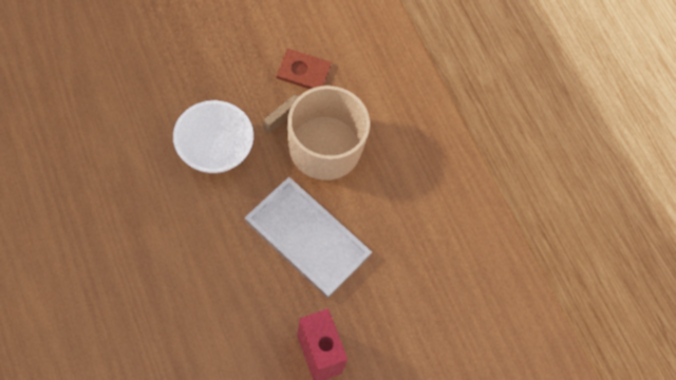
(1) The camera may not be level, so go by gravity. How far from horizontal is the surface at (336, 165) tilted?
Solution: approximately 88°
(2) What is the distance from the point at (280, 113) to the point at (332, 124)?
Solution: approximately 7.2 centimeters
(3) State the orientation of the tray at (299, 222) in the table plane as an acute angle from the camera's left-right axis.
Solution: approximately 43°
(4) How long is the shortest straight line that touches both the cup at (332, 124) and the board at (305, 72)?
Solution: approximately 3.3 centimeters
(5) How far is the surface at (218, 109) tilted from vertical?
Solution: approximately 21°
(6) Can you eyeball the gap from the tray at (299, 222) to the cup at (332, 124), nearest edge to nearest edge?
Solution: approximately 2.0 centimeters
